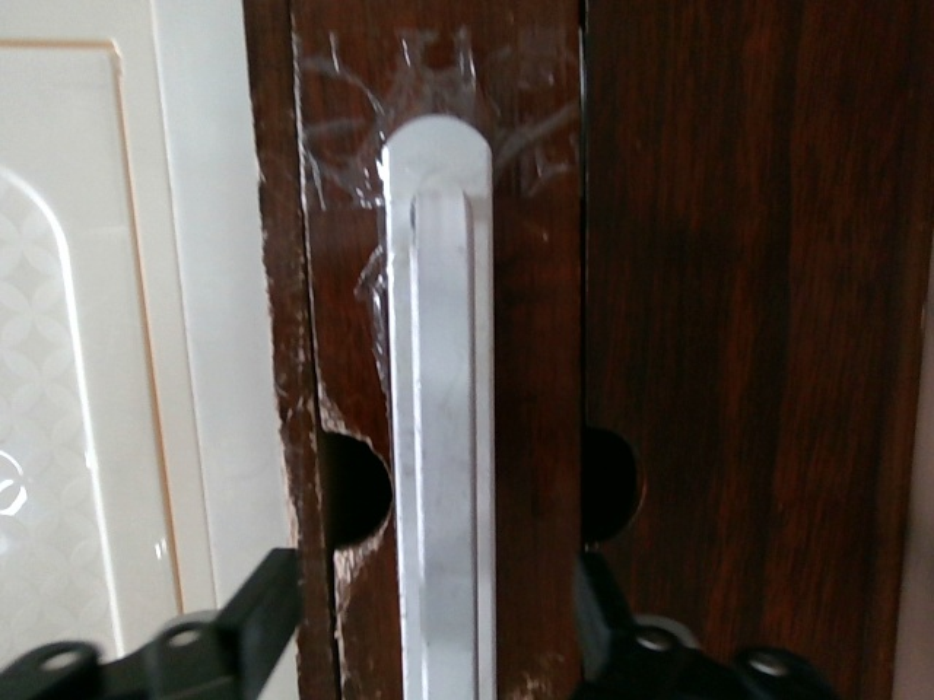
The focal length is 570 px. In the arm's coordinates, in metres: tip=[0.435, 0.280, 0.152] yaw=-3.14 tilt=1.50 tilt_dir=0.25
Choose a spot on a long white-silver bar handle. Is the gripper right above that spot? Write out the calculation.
Long white-silver bar handle: at (438, 409)
Spot straight below the gripper: (432, 538)
Error right in the image ≈ -0.011 m
Error up in the image ≈ 0.038 m
Image right, in the arm's axes = (cos(yaw), sin(yaw)) = (cos(-3.14), sin(-3.14)) = (-1.000, -0.002)
Image up, in the arm's axes = (-sin(yaw), cos(yaw)) = (0.002, -1.000)
Move = error right × image right + error up × image up = -0.011 × (-1.000, -0.002) + 0.038 × (0.002, -1.000) = (0.011, -0.038) m
Target = tip + move = (0.435, 0.280) + (0.011, -0.038) = (0.446, 0.242) m
Length of the move = √(0.011² + (-0.038)²) = 0.040 m
Lined up (within 0.02 m)? 0.040 ≥ 0.02, so no
